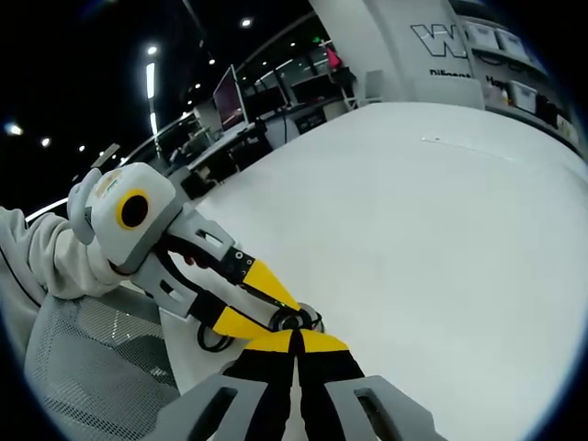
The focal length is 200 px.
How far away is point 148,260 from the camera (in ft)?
0.389

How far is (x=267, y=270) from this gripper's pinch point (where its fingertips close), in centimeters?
4.5

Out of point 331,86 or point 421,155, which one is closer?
point 421,155

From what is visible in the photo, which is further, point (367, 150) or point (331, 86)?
point (331, 86)

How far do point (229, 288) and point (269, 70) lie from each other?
4665 millimetres

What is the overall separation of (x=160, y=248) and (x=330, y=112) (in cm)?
237.2

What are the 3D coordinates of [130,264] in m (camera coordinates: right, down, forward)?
(-0.120, 0.022, 0.102)

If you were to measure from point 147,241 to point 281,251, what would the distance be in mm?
147

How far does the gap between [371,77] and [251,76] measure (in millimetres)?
2961

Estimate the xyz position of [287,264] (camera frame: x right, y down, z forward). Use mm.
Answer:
(-10, 33, 208)

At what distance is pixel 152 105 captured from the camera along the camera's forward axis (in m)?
2.627

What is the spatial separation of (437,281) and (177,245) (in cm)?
21.9

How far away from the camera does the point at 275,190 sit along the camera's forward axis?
360 millimetres

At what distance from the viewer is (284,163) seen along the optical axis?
467 millimetres

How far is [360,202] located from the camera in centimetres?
23.8

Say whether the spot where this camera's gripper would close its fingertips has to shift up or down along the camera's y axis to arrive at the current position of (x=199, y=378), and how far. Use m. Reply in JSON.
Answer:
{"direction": "down", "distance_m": 0.079}

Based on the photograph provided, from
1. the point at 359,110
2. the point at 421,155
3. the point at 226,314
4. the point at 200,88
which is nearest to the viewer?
the point at 226,314

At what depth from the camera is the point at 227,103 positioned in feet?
1.948

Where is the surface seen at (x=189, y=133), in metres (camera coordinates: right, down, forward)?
(-2.131, -1.991, 3.085)

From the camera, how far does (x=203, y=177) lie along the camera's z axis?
3.417 m

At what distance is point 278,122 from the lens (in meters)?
1.859

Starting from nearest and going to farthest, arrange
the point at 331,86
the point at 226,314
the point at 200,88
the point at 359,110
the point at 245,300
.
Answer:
the point at 226,314 → the point at 245,300 → the point at 359,110 → the point at 331,86 → the point at 200,88

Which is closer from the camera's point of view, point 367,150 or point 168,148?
point 367,150

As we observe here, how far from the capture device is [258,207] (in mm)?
335

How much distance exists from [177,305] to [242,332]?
0.166 feet

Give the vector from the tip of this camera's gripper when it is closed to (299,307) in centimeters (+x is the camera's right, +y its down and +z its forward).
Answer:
(-0.1, -0.7, 1.2)

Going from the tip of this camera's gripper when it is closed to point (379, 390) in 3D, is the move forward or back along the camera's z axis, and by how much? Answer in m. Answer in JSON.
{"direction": "back", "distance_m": 0.081}
